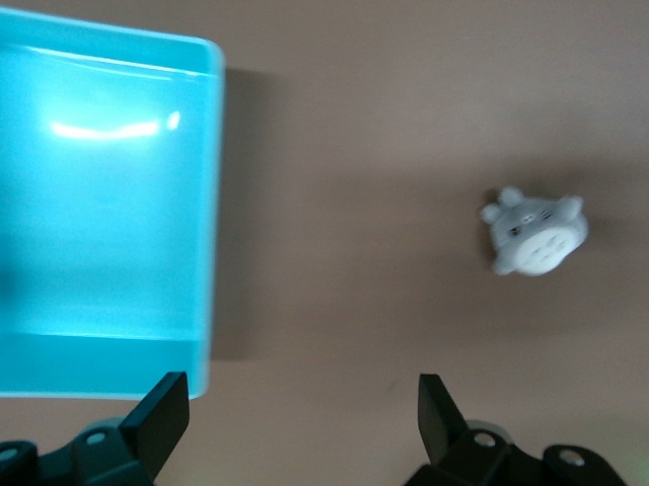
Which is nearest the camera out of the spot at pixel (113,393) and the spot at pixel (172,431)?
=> the spot at pixel (172,431)
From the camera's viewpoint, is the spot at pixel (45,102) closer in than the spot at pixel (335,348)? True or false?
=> true
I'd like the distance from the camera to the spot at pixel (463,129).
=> 45.2 cm
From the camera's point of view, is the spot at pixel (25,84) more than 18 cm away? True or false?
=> true
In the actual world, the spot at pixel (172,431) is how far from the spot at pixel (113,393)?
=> 28.5 cm
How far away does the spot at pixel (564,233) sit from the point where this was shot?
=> 41.9 cm
